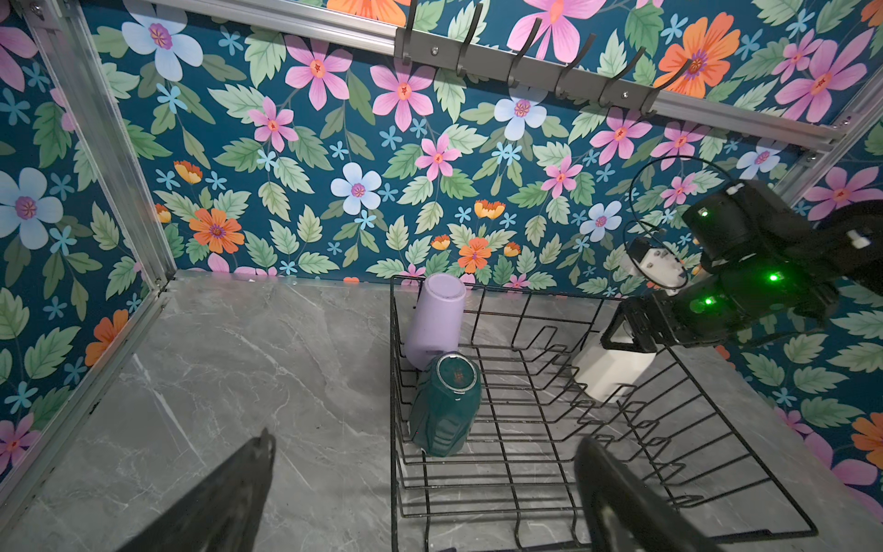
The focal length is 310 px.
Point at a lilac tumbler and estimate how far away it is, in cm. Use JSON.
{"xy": [433, 334], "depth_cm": 44.1}
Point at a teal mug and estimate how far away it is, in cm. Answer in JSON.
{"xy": [449, 384], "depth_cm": 33.6}
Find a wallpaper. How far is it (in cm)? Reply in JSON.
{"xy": [71, 282], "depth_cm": 42.8}
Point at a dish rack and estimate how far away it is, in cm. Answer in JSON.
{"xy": [495, 497], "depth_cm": 39.0}
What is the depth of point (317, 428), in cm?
41.2
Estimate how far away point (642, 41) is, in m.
0.453
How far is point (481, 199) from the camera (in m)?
0.587
